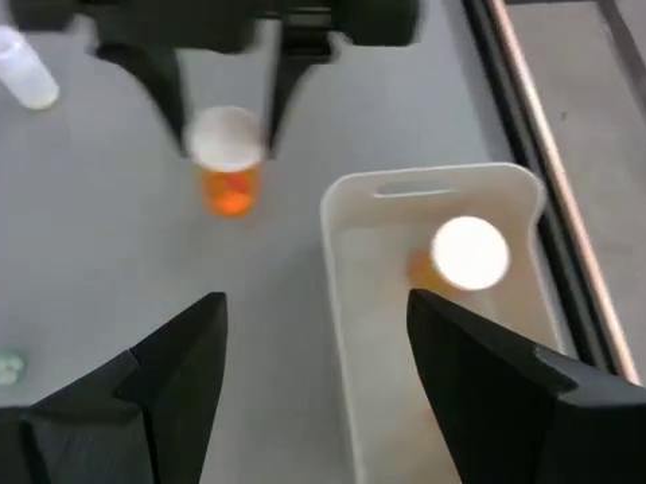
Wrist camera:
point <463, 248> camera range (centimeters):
26.8
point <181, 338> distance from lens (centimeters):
7.6
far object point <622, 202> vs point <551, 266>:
point <622, 202>
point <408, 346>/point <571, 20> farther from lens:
point <571, 20>
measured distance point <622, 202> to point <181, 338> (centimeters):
161.7
